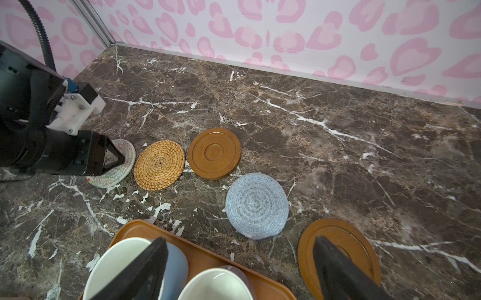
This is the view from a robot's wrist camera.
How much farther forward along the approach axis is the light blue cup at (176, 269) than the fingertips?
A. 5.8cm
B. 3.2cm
A. 5.8cm
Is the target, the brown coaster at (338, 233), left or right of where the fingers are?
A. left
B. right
B. right
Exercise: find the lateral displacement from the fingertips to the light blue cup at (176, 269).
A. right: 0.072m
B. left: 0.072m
B. left: 0.072m
